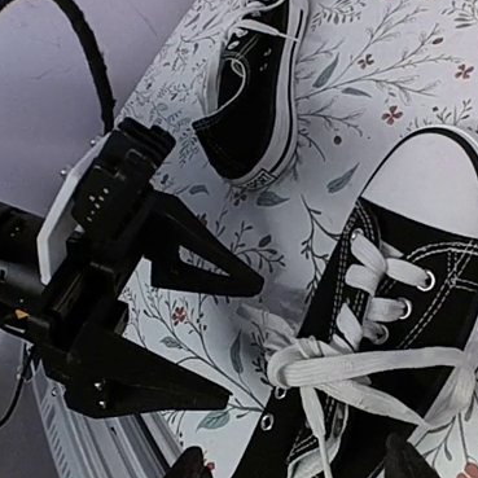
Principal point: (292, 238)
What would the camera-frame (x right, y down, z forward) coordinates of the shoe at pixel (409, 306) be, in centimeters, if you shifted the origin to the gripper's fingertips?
4.9, -2.3, 9.2
